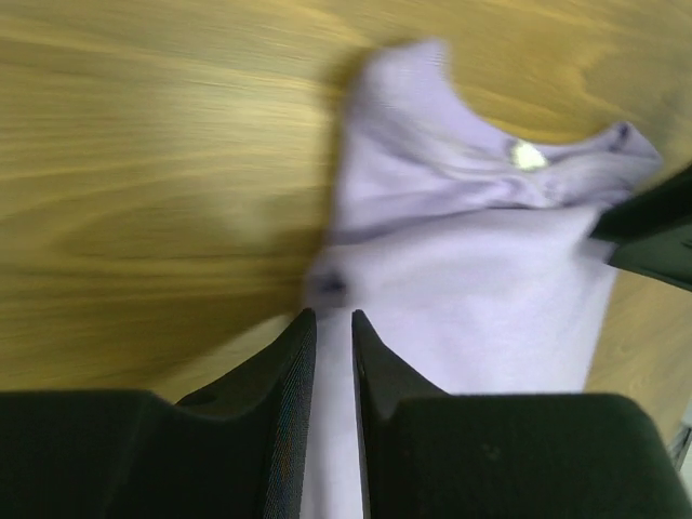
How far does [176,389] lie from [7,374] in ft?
0.152

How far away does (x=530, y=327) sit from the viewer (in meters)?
0.266

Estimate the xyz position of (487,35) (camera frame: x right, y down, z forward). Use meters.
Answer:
(0.057, -0.095, 0.172)

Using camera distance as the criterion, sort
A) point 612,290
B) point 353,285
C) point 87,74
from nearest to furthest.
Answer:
point 87,74 → point 353,285 → point 612,290

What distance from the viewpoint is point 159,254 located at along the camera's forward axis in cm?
12.4

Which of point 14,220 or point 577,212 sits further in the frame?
point 577,212

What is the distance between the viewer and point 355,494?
0.686 ft

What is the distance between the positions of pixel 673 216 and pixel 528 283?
100 millimetres

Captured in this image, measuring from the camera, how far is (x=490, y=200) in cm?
20.0

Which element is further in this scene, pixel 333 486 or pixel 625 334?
pixel 625 334

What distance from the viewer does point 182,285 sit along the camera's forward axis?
0.130 meters

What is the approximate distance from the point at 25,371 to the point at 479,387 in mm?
216

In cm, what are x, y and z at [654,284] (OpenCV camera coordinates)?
(29.2, 1.8, 40.0)

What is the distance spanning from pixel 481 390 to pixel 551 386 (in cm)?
9.9

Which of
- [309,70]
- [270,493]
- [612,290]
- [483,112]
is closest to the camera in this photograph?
[270,493]

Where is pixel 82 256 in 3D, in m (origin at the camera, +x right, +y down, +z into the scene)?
(-0.071, -0.002, 0.112)

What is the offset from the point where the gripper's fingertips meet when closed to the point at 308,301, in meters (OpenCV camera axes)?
(-0.009, -0.003, 0.010)

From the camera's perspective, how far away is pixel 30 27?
92 millimetres

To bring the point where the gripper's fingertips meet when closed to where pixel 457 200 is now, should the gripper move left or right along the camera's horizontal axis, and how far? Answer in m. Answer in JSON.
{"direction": "right", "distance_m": 0.054}

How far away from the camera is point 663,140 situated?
308mm

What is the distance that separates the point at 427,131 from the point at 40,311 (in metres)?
0.138

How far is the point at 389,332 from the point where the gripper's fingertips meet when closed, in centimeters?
4.8

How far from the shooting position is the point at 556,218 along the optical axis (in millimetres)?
234

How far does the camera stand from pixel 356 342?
0.113 meters

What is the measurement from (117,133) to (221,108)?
0.093ft

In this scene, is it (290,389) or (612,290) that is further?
(612,290)

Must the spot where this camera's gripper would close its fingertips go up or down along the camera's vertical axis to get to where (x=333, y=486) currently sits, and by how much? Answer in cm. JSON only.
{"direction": "down", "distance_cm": 8.7}
